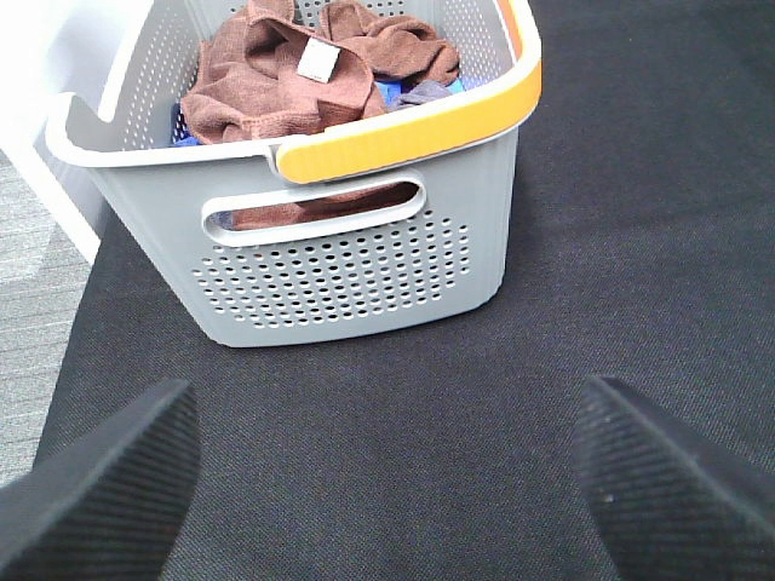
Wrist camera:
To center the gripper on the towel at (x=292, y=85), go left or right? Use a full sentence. Measured against the claw, the towel at (x=292, y=85) lies left.
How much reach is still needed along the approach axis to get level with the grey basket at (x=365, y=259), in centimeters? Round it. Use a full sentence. In the gripper's forward direction, the gap from the tips to the grey basket at (x=365, y=259) measures 24 centimeters.
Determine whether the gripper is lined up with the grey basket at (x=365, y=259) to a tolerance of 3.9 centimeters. No.
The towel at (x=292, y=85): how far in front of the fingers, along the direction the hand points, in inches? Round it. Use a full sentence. The forward offset of the towel at (x=292, y=85) from the gripper's fingertips along the gripper's axis is 16 inches.
